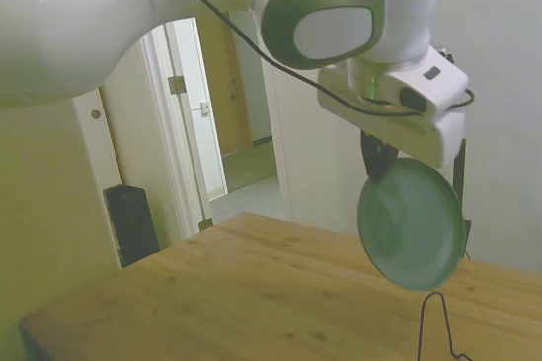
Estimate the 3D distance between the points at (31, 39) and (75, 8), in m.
0.040
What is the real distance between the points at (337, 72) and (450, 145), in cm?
16.0
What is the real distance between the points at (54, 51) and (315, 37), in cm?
20.2
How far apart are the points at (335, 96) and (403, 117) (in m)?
0.102
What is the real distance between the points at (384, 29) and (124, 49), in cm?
24.2
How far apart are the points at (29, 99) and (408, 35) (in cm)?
33.4
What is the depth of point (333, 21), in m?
0.323
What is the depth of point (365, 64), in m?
0.394
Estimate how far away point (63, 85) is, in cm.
31.1
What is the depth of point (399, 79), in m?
0.385
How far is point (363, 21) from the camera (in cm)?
33.0
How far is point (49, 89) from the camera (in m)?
0.308
